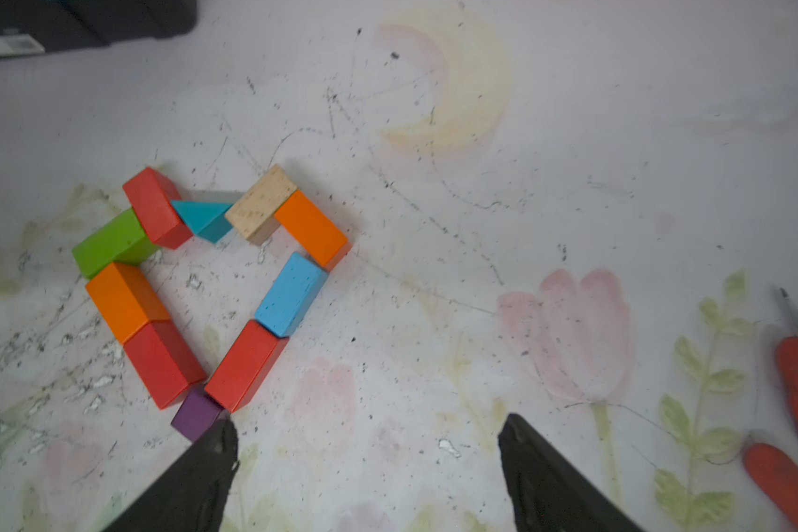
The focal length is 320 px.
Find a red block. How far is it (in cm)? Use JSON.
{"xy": [256, 349], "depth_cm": 24.4}
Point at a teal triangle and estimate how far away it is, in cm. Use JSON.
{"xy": [203, 214], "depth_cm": 26.5}
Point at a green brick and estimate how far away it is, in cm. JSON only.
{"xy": [121, 243], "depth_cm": 26.6}
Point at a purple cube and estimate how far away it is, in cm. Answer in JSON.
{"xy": [200, 410], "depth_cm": 23.9}
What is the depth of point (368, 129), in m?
0.300
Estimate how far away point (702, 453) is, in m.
0.236
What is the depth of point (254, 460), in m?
0.258
